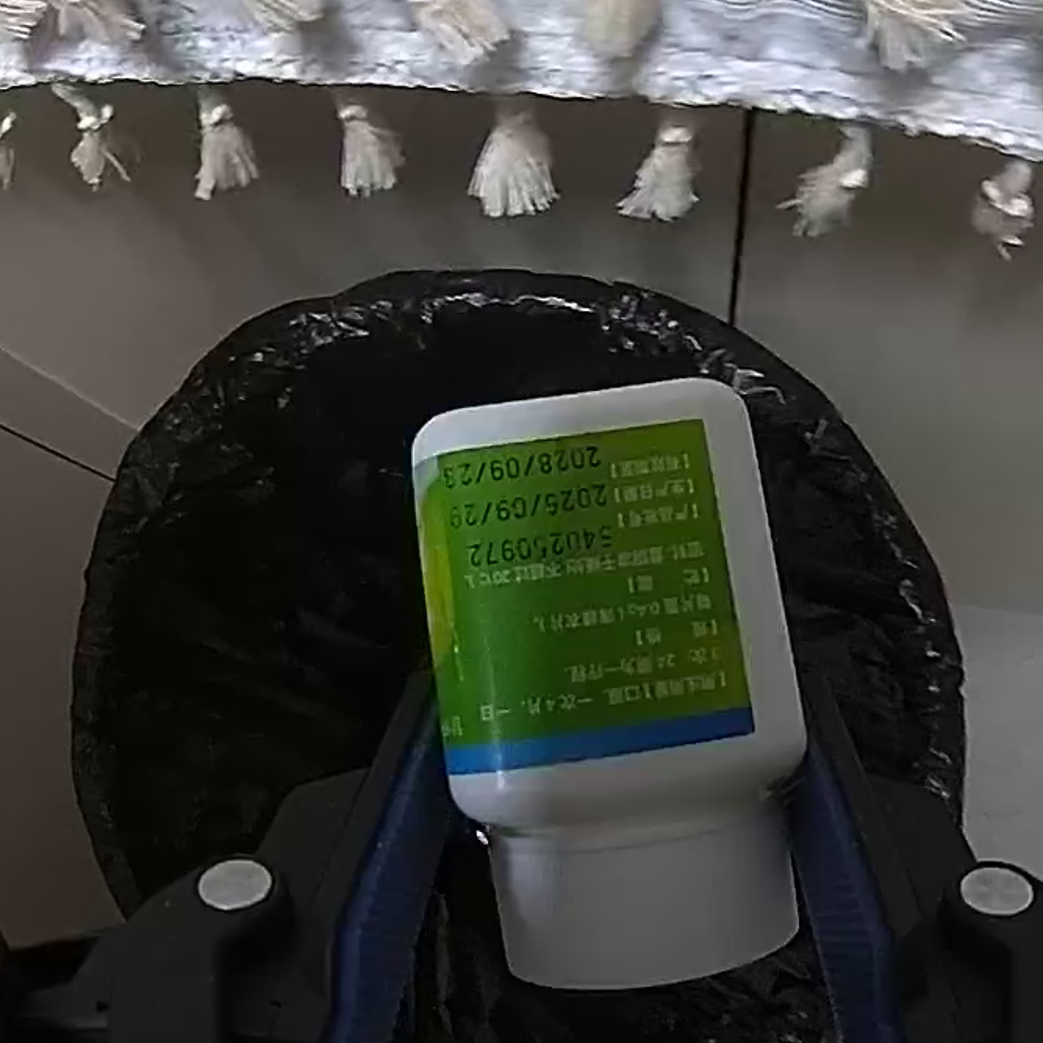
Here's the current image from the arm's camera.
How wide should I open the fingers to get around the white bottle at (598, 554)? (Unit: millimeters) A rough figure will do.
38 mm, roughly.

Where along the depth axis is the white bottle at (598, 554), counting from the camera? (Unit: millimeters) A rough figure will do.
It's 102 mm away.

